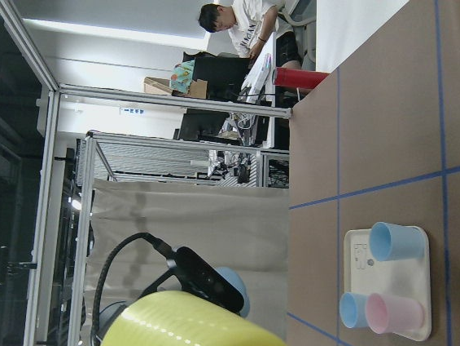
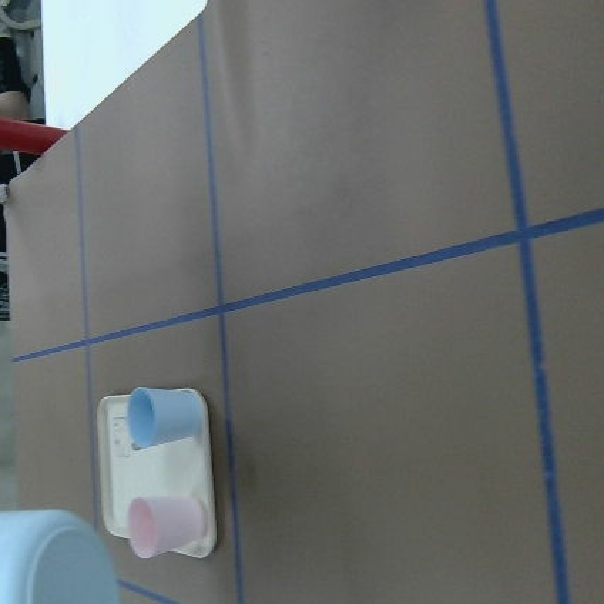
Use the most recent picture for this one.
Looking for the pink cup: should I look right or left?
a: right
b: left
b
